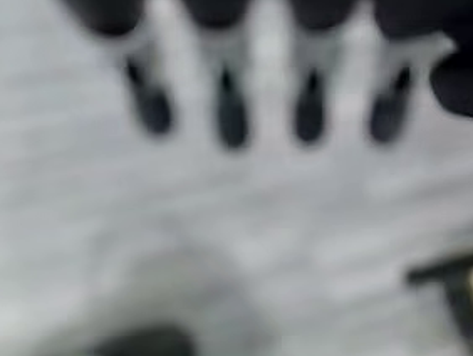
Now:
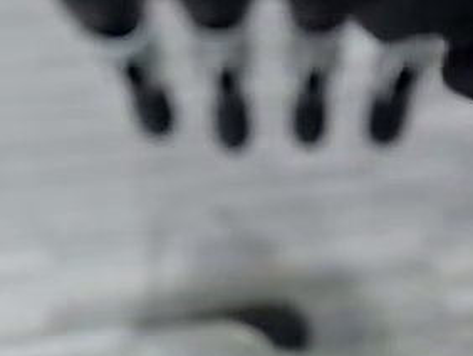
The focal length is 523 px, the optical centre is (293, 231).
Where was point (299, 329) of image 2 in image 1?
[186, 348]
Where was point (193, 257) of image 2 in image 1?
[65, 290]
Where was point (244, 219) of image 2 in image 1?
[115, 242]
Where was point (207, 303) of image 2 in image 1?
[86, 335]
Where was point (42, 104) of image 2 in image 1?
out of view
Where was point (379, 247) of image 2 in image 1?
[259, 251]
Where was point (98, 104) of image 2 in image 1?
out of view
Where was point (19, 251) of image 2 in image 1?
out of view
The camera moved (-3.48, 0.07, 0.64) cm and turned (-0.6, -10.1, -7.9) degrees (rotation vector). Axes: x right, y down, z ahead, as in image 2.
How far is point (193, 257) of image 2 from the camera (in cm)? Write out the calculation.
In image 1: (65, 290)
Lens distortion: small
Corrected for the turn = (65, 290) rotated by (0.6, 10.1, 7.9) degrees = (163, 257)
Parallax in x = 163 - 193 = -30 px
Pixels from centre = 163 - 293 = -130 px
Depth = (focal length * move right - pixels from centre * move ahead) / parallax = (523 * (-3.48) - (-130) * 0.64) / (-30) = (-1820.04 - (-83.2)) / (-30) = -1736.84 / (-30) = 57.9 cm
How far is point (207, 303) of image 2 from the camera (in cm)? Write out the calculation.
In image 1: (86, 335)
Lens distortion: small
Corrected for the turn = (86, 335) rotated by (0.6, 10.1, 7.9) degrees = (176, 302)
Parallax in x = 176 - 207 = -31 px
Pixels from centre = 176 - 293 = -117 px
Depth = (focal length * move right - pixels from centre * move ahead) / parallax = (523 * (-3.48) - (-117) * 0.64) / (-31) = (-1820.04 - (-74.88)) / (-31) = -1745.16 / (-31) = 56.3 cm
